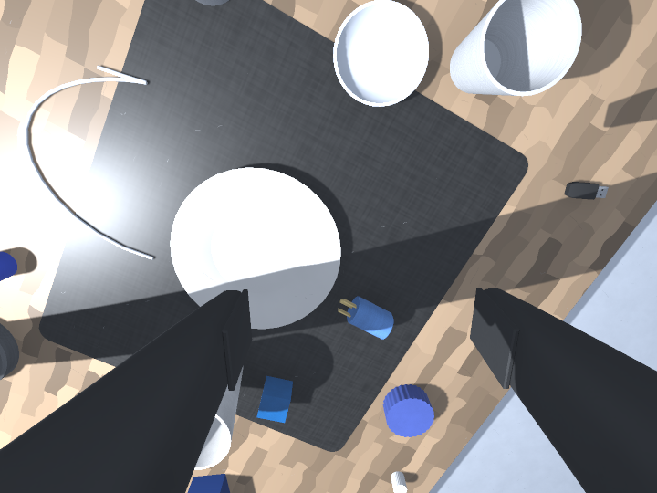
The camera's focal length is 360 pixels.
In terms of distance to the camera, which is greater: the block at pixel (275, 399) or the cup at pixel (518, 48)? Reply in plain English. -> Seen from the camera, of the block at pixel (275, 399) and the cup at pixel (518, 48) the further one is the block.
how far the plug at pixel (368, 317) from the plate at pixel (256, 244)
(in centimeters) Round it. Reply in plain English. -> The straight-line distance between the plug at pixel (368, 317) and the plate at pixel (256, 244) is 14 centimeters.
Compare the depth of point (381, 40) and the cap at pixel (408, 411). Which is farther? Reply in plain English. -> Out of point (381, 40) and the cap at pixel (408, 411), the one further from the camera is the cap at pixel (408, 411).
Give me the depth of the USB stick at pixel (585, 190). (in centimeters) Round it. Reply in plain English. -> The distance between the lens and the USB stick at pixel (585, 190) is 38 centimeters.
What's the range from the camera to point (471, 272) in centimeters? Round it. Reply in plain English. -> Point (471, 272) has a depth from the camera of 42 centimeters.
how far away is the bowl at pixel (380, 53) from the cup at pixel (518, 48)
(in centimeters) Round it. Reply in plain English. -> Taking depth into account, the cup at pixel (518, 48) and the bowl at pixel (380, 53) are 12 centimeters apart.
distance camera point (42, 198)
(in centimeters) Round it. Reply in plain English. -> The scene depth at point (42, 198) is 38 centimeters.
